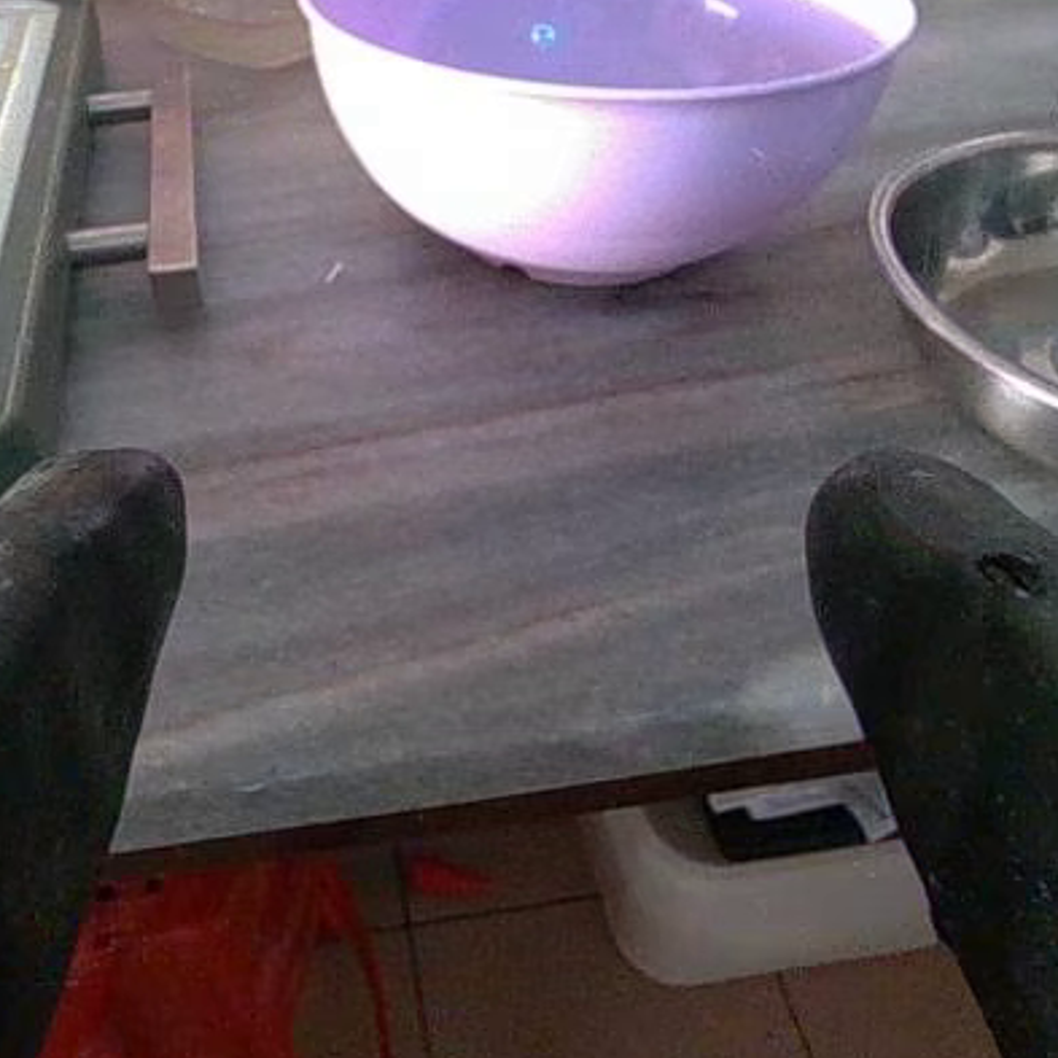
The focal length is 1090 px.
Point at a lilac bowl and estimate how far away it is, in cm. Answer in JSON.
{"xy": [598, 98], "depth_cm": 20.7}
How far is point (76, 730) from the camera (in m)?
0.074
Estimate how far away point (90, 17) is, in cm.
38.4
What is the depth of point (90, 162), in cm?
31.5
